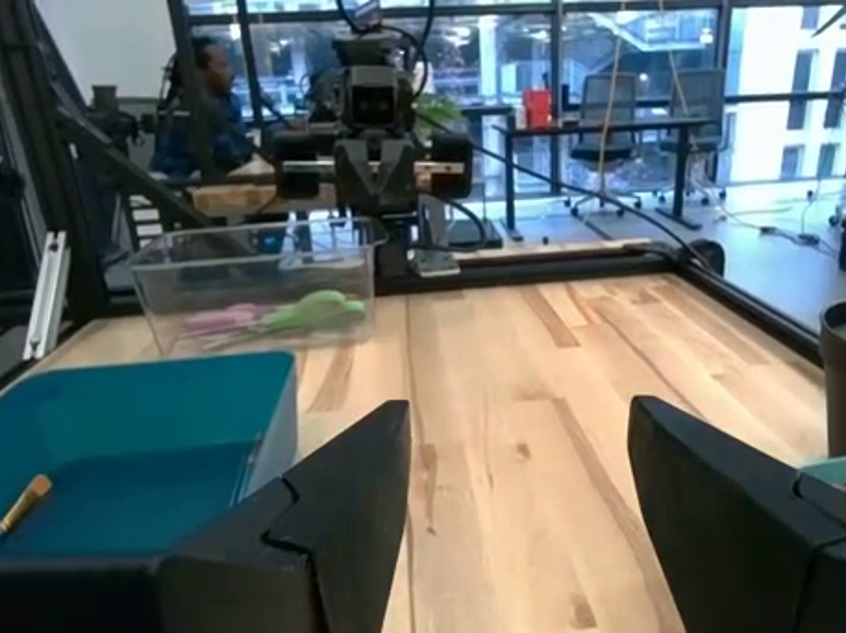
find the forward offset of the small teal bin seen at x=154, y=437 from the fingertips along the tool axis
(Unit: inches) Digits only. 11.2
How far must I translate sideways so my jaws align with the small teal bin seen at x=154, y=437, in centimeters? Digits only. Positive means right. -24.4
